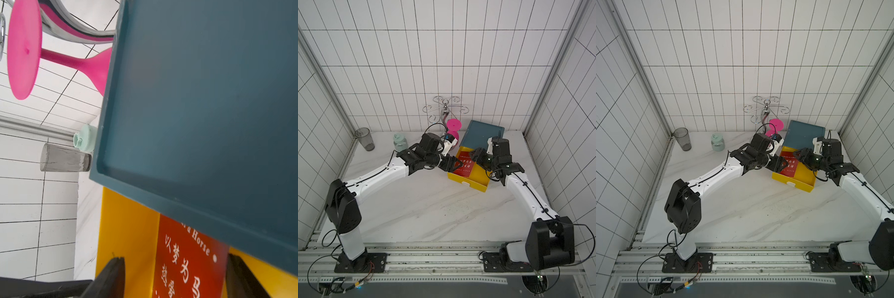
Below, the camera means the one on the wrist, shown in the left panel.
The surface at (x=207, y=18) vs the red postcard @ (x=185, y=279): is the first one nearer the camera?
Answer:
yes
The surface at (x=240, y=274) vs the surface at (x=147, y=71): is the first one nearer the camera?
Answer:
yes
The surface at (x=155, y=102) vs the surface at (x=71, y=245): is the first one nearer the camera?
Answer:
yes
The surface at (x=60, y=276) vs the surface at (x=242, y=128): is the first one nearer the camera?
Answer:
no
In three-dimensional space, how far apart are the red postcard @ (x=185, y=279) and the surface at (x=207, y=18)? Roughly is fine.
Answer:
Best guess: 0.15 m.
